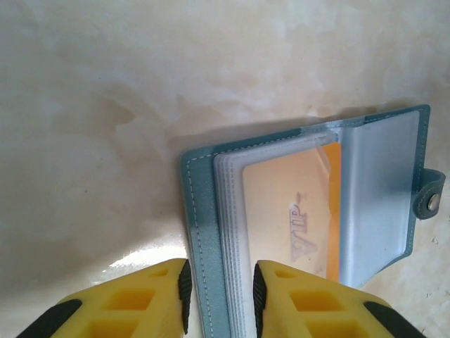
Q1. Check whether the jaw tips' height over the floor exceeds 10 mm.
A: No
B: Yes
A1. B

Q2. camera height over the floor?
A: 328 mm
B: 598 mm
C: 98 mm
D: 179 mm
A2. C

